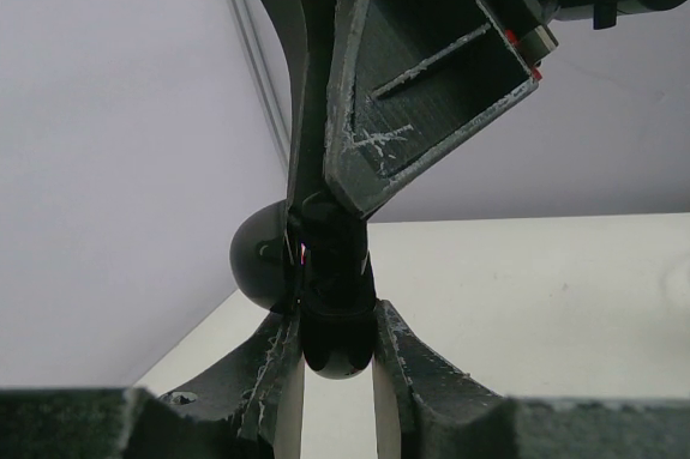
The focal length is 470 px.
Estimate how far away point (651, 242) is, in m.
0.633
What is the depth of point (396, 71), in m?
0.130
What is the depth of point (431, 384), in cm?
8.2
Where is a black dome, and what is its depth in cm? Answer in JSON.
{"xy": [257, 257], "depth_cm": 12.1}
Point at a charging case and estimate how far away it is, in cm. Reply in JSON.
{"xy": [337, 344], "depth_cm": 12.2}
